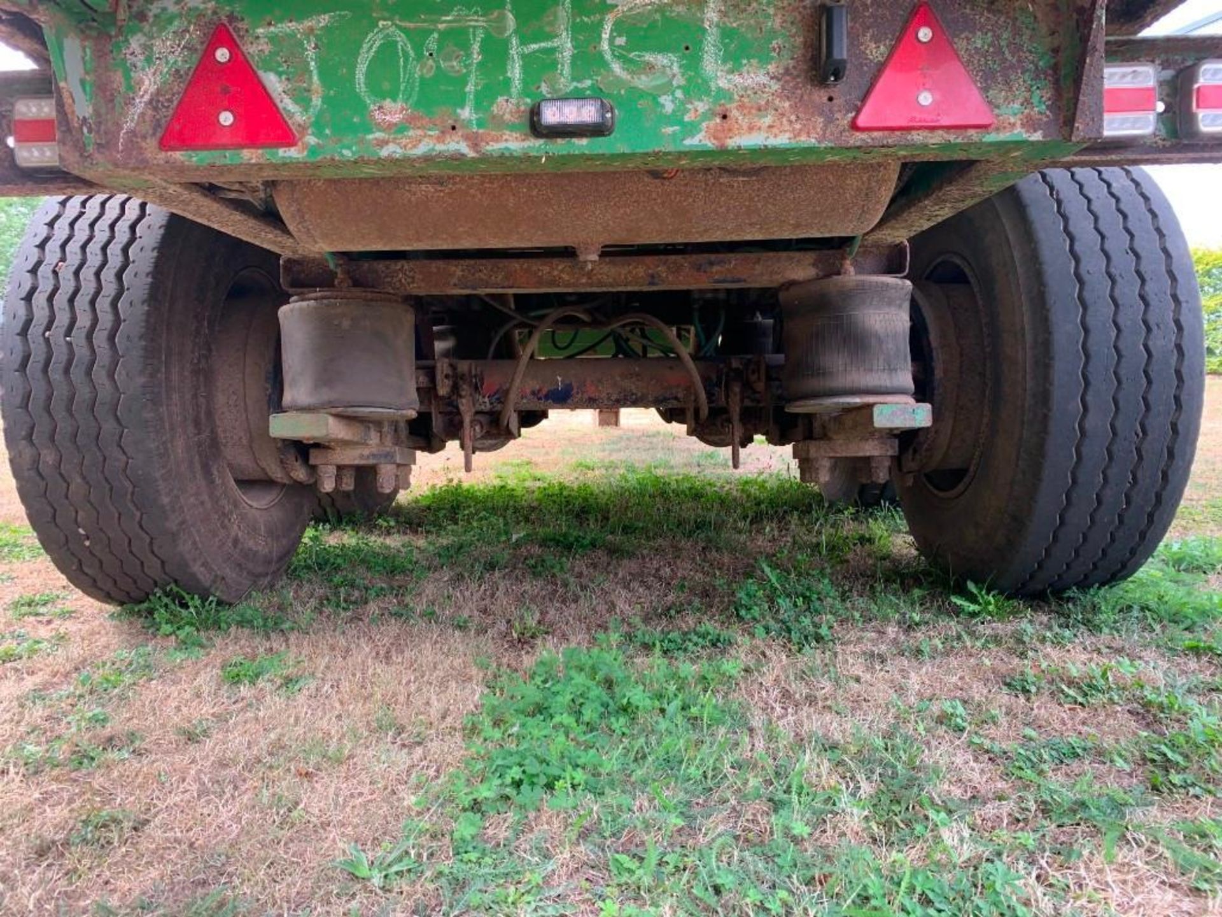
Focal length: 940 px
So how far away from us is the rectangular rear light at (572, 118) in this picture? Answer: 1.149 meters
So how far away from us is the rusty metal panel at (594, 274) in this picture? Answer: 1.635 meters
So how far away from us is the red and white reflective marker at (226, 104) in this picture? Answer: 1.168 meters
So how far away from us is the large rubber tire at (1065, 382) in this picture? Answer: 1.618 meters
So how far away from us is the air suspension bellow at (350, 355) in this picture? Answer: 1.621 meters
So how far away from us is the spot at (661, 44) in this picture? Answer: 1.154 meters
